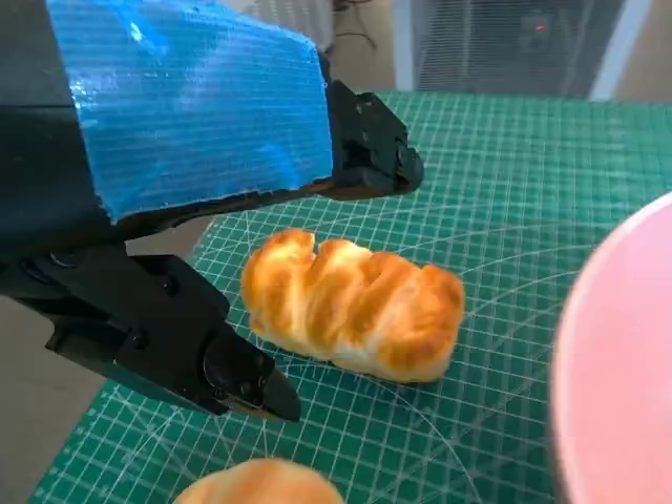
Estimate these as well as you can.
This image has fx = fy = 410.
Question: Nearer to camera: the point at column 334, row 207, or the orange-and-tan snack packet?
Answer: No orange-and-tan snack packet visible.

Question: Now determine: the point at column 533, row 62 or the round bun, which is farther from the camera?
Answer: point at column 533, row 62

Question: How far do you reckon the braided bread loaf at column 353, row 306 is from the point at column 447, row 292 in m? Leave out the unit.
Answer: 0.043

